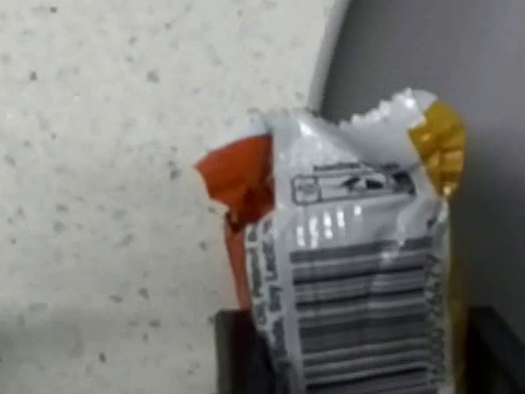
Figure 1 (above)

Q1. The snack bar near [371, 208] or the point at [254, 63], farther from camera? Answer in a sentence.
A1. Between the point at [254, 63] and the snack bar near [371, 208], the one that lies farther from the camera is the point at [254, 63].

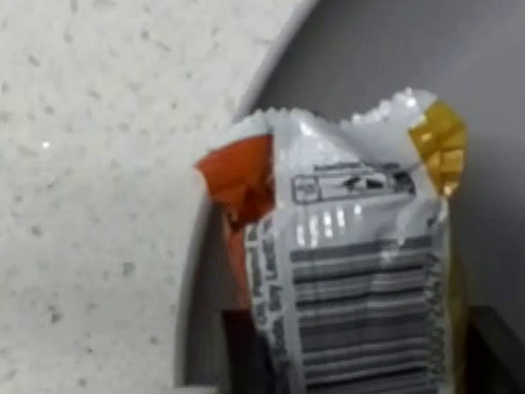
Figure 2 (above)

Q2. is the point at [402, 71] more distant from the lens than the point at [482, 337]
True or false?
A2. True.

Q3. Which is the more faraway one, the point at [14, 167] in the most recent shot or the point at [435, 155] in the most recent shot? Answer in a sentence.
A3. Of the point at [14, 167] in the most recent shot and the point at [435, 155] in the most recent shot, the camera is farther from the point at [14, 167] in the most recent shot.

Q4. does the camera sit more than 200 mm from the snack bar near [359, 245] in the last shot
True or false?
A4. False.

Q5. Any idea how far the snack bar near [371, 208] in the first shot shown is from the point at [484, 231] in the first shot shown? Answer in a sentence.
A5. A straight line from the snack bar near [371, 208] in the first shot shown to the point at [484, 231] in the first shot shown would be 51 mm long.

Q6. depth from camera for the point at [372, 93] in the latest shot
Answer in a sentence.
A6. The z-distance from the camera to the point at [372, 93] in the latest shot is 192 mm.

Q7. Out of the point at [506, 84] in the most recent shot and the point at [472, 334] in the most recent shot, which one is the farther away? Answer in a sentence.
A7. Of the two, the point at [506, 84] in the most recent shot and the point at [472, 334] in the most recent shot, the farther is the point at [506, 84] in the most recent shot.

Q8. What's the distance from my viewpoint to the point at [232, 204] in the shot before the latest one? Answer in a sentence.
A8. From where the picture was taken, the point at [232, 204] in the shot before the latest one is about 159 mm away.

